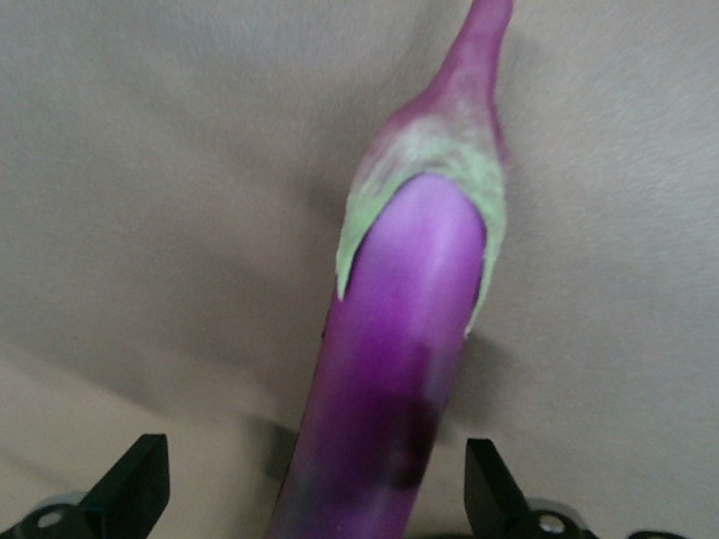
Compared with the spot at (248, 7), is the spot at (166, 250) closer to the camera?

no

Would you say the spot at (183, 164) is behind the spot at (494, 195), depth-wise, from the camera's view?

yes

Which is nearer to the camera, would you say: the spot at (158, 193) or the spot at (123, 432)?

the spot at (158, 193)

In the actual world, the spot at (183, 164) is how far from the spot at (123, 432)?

~10.3 cm

